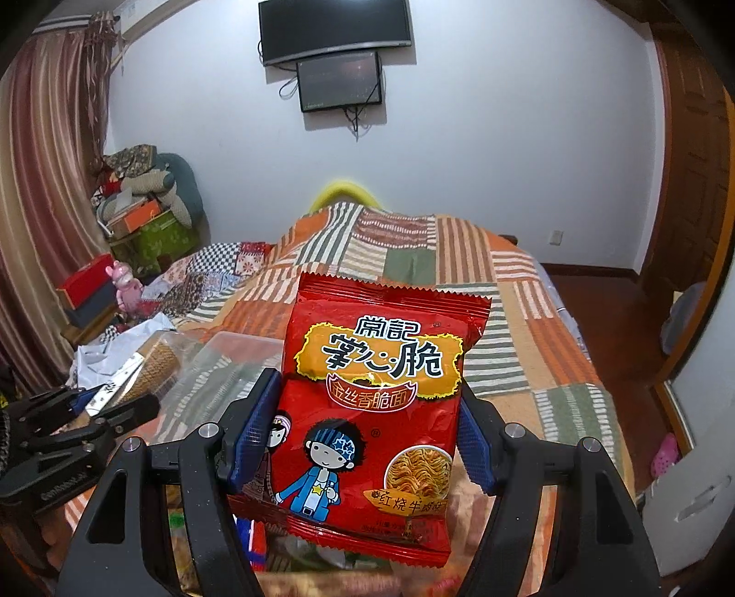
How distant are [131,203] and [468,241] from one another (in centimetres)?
172.0

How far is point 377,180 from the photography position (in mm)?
1383

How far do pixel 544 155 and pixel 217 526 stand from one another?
1739 millimetres

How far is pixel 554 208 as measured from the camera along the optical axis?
1311 millimetres

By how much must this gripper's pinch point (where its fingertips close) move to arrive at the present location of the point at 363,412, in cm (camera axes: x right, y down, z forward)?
(0.0, 0.0, -3.7)

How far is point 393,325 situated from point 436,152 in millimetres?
1432

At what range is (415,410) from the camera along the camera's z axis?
9.1 centimetres

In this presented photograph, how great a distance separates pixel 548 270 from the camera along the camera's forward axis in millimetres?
1529

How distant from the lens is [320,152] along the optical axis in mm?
1316

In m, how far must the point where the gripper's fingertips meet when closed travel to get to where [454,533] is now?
0.17

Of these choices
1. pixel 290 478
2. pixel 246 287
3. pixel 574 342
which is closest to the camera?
pixel 290 478

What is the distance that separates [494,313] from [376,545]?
0.44 meters

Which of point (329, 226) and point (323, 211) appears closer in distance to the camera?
point (329, 226)

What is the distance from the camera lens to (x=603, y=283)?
1.42 meters

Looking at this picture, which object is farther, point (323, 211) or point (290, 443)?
point (323, 211)

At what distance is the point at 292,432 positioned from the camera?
91 millimetres

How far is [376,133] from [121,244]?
1.52 metres

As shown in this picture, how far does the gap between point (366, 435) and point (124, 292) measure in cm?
114.2

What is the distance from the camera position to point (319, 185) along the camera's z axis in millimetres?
1424

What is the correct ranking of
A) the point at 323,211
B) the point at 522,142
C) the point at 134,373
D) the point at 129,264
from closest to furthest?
the point at 134,373 < the point at 323,211 < the point at 522,142 < the point at 129,264

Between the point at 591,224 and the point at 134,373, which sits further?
the point at 591,224

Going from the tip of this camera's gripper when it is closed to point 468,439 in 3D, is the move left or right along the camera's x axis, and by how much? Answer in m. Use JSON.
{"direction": "right", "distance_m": 0.035}

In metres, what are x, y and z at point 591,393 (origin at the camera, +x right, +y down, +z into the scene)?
(0.256, 0.098, 0.224)

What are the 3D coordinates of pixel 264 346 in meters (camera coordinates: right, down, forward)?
(-0.135, 0.059, 0.389)

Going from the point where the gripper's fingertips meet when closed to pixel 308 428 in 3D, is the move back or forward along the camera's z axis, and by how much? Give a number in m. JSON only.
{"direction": "back", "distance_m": 0.038}

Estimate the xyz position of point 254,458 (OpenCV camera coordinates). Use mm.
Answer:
(-33, 48, 75)

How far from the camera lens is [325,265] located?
55.2 cm
